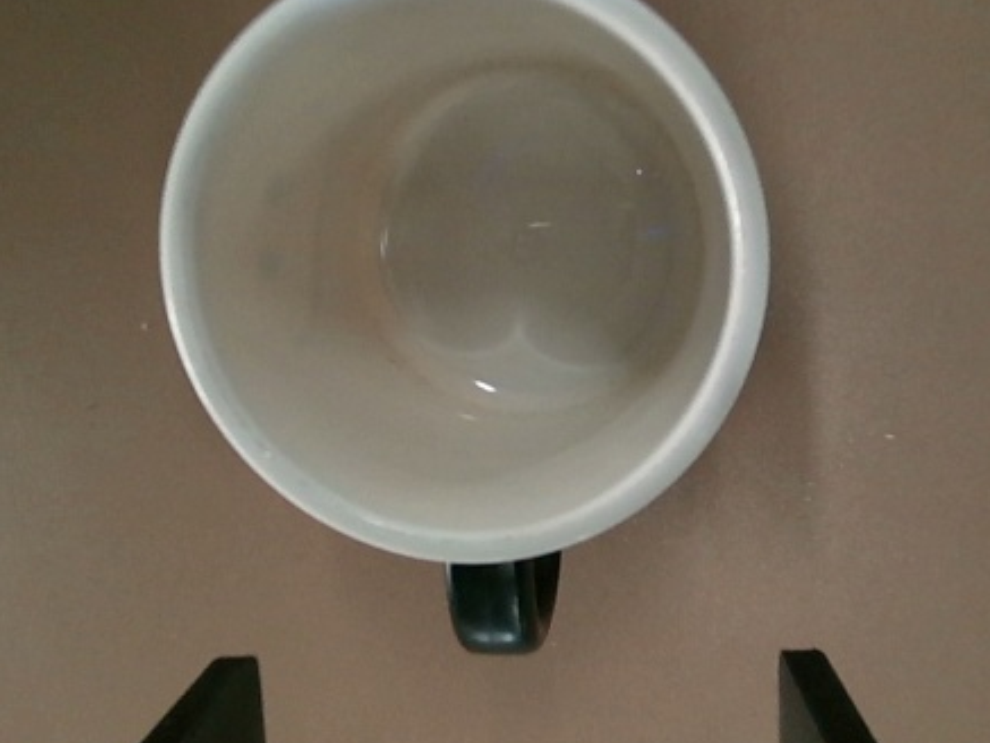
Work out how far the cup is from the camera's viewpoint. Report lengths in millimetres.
221 millimeters, roughly.
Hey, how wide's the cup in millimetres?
Around 99 millimeters, I'd say.
